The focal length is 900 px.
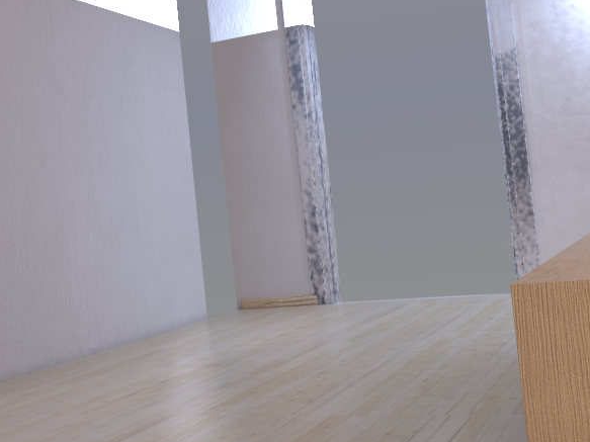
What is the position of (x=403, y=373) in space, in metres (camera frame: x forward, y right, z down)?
(2.26, 0.27, 0.38)

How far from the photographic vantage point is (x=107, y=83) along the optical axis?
3.45 m

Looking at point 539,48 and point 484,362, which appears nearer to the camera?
point 484,362

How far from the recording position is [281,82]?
423 cm

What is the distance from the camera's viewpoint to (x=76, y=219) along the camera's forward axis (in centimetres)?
319

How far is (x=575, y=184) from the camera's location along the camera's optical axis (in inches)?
148

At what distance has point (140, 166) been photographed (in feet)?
11.9

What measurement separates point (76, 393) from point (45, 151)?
100 cm

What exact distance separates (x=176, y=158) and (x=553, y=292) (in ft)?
9.82

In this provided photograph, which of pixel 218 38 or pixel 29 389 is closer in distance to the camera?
pixel 29 389

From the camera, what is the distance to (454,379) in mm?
2121

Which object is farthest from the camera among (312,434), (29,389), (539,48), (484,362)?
(539,48)

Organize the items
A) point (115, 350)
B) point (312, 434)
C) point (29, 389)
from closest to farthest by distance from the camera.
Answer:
1. point (312, 434)
2. point (29, 389)
3. point (115, 350)

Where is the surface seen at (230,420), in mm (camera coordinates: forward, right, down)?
(1898, -137, 419)

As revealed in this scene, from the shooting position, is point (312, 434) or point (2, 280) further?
point (2, 280)

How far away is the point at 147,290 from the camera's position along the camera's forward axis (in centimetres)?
359

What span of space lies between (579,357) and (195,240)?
3.06 metres

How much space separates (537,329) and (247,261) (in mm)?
3312

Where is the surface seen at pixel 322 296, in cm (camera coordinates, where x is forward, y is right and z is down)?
(418, 12, 35)

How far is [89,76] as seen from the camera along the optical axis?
11.0 ft

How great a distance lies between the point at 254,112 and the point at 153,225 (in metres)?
0.90

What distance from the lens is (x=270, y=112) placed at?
425cm

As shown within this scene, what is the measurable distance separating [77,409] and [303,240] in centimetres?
215
